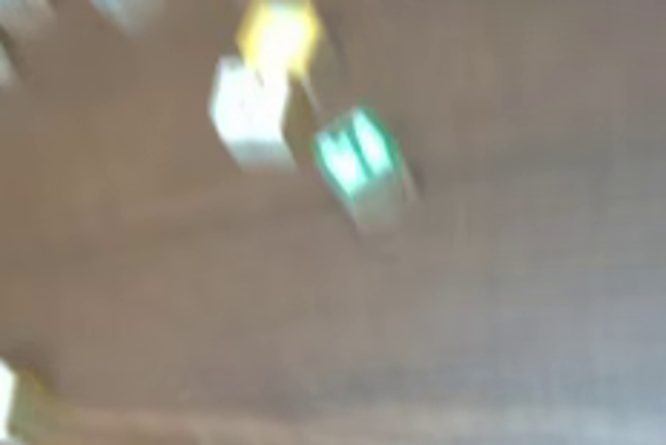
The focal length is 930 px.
### The cube seen at (357, 150) — real length? Use cm.
4.9 cm

### Give your best guess for how wide the cube seen at (357, 150) is. Use cm.
3.1 cm

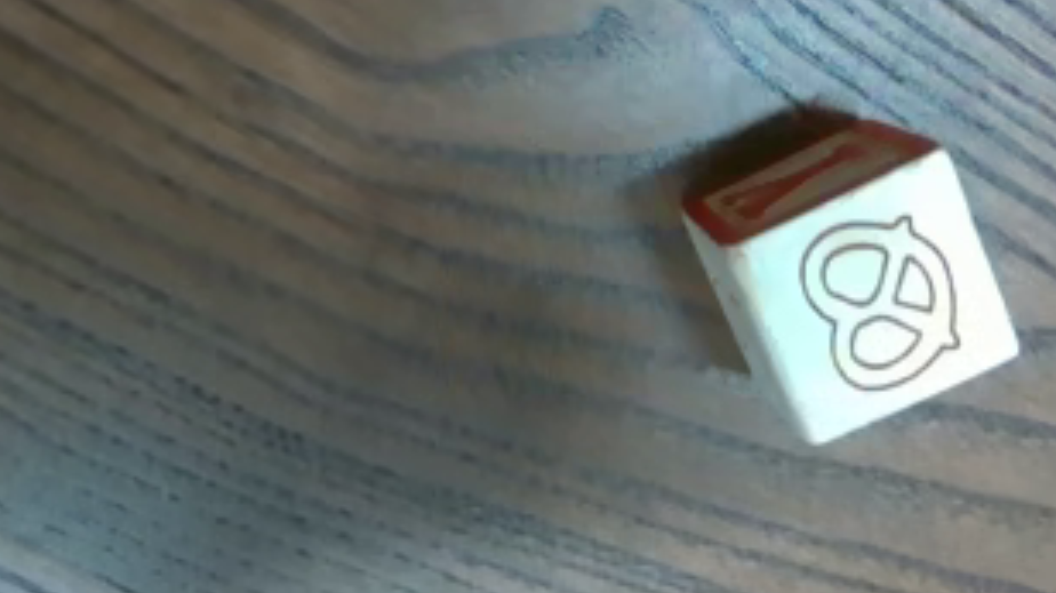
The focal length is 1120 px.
### Give your best guess for how wide the pale wooden cube is. Use cm.
3.1 cm

